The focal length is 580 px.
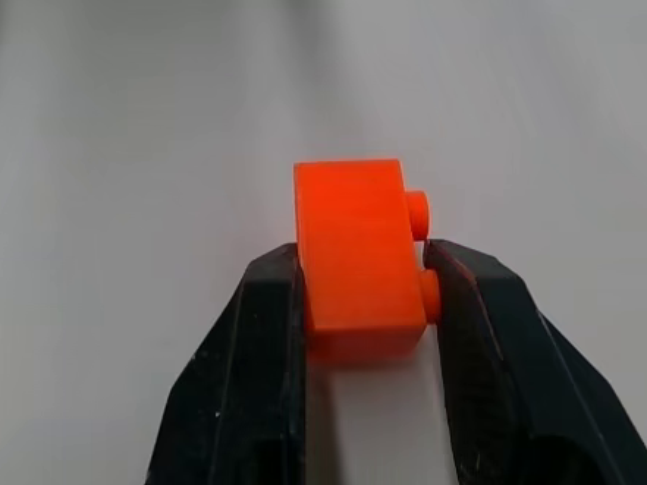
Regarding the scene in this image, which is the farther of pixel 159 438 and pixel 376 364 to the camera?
pixel 376 364

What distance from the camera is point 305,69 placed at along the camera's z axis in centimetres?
14.0

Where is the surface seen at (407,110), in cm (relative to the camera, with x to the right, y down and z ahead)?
(2.0, -3.1, 13.6)

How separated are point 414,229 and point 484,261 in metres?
0.013

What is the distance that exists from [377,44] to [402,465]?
10.0 centimetres

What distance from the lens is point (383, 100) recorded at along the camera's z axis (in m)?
0.137

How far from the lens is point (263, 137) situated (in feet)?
0.423

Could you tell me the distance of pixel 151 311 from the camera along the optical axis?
10.8cm

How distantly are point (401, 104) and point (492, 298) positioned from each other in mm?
73

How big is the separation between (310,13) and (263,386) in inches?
4.47

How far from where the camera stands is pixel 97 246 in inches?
4.47

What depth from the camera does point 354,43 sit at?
0.477 feet

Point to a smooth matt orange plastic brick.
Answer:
[357,252]

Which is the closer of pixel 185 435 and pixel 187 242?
pixel 185 435

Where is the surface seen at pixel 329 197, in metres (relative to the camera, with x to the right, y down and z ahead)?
(0.001, -0.007, 0.092)

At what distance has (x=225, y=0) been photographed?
0.489 feet

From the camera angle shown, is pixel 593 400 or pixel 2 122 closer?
pixel 593 400

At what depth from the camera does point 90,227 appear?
0.116m
